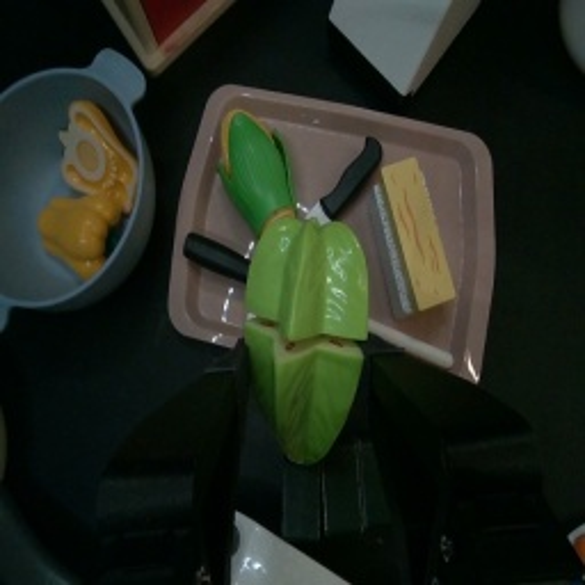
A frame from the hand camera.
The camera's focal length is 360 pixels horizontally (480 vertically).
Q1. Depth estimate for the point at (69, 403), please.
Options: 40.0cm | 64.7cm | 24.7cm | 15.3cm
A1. 24.7cm

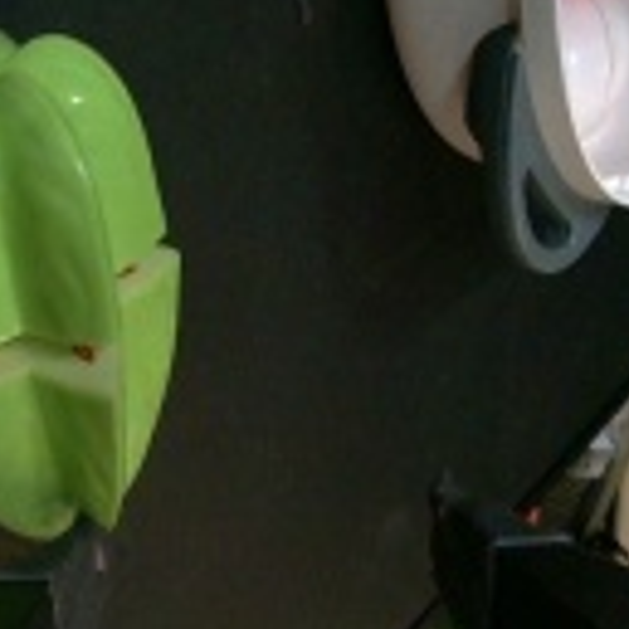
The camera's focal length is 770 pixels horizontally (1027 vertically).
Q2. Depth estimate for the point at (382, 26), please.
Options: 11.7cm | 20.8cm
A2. 20.8cm

